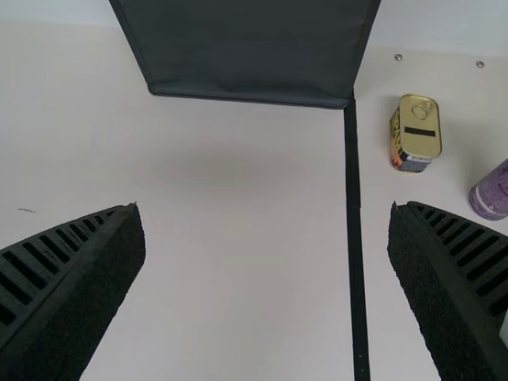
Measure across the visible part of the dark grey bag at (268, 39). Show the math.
True size ≈ 29.3 cm
Opposite edges: (127, 39), (367, 39)
Size in pixels = 367 − 127 = 240 px
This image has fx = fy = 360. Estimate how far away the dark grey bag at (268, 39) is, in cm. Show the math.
Distance = focal length × true size ÷ size in pixels = 360 × 29.3 ÷ 240 = 44.0 cm
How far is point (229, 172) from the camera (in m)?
0.484
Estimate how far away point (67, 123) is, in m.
0.497
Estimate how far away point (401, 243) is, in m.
0.104
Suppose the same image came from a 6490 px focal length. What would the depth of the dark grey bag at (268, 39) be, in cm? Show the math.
Distance = focal length × true size ÷ size in pixels = 6490 × 29.3 ÷ 240 = 792.3 cm
